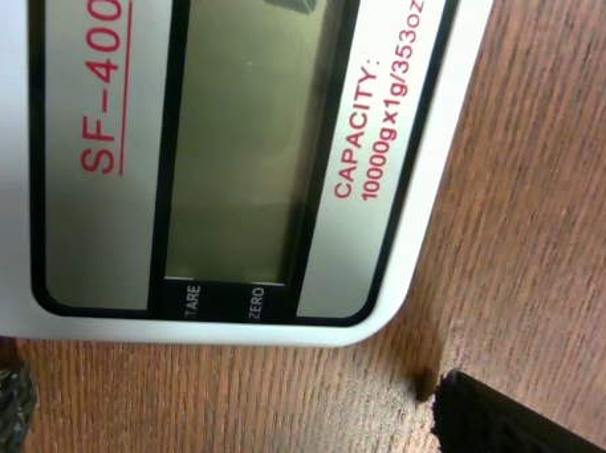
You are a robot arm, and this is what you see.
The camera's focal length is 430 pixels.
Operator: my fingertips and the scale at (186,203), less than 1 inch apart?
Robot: No.
